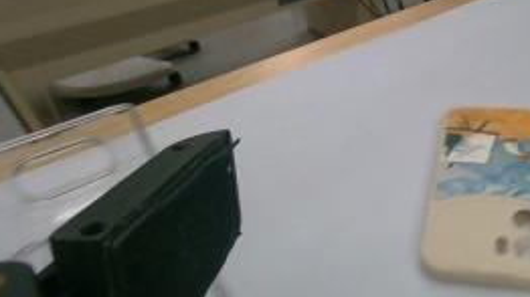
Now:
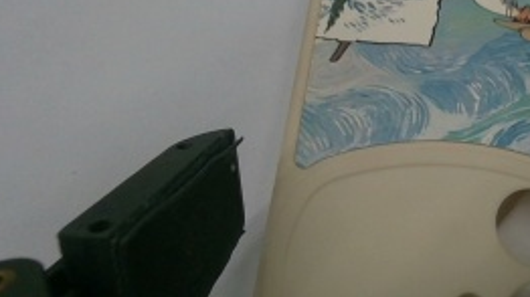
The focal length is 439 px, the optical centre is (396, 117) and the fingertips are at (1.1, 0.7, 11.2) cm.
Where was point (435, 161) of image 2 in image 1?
[488, 199]
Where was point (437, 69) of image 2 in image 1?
[490, 171]
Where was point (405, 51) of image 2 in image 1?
[477, 166]
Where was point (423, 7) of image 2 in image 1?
[484, 151]
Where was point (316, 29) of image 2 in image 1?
[440, 157]
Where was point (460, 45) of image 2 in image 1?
[499, 164]
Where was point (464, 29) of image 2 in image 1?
[501, 159]
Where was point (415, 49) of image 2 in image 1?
[481, 165]
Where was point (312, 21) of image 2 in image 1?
[439, 155]
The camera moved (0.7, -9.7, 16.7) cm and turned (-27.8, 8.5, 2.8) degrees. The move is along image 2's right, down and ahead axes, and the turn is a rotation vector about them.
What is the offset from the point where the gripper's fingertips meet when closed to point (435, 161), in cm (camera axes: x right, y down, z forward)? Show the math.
Match in image 1: (488, 199)
Lens distortion: small
Without the rotation = (488, 199) rotated by (27.8, -8.5, -2.8) degrees = (421, -22)
Disparity in y = -22 - 161 = -183 px
Pixels from centre = -22 - 117 = -139 px
Depth = (focal length × move down - pixels from centre × move ahead) / disparity = (439 × (-9.7) - (-139) × 16.7) / (-183) = (-4258.3 - (-2321.3)) / (-183) = -1937 / (-183) = 10.6 cm
Right of the camera = (x - centre x) × depth / focal length = (435 - 396) × 10.6 / 439 = 0.9 cm
Down from the camera = (y - centre y) × depth / focal length = (161 - 117) × 10.6 / 439 = 1.1 cm
Offset = (right, down, depth) - fingertips = (0.9, 1.1, 10.6) - (1.1, 0.7, 11.2) = (-0.2, 0.4, -0.6) cm
Between the fingers? yes
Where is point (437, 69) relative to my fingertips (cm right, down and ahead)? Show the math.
Match in image 1: (490, 171)
Lens distortion: small
Without the rotation = (490, 171) rotated by (27.8, -8.5, -2.8) degrees = (423, -52)
Disparity in y = -52 - 69 = -121 px
Pixels from centre = -52 - 117 = -169 px
Depth = (focal length × move down - pixels from centre × move ahead) / disparity = (439 × (-9.7) - (-169) × 16.7) / (-121) = (-4258.3 - (-2822.3)) / (-121) = -1436 / (-121) = 11.9 cm
Right of the camera = (x - centre x) × depth / focal length = (437 - 396) × 11.9 / 439 = 1.1 cm
Down from the camera = (y - centre y) × depth / focal length = (69 - 117) × 11.9 / 439 = -1.3 cm
Offset = (right, down, depth) - fingertips = (1.1, -1.3, 11.9) - (1.1, 0.7, 11.2) = (0.0, -2.0, 0.7) cm
Between the fingers? maybe
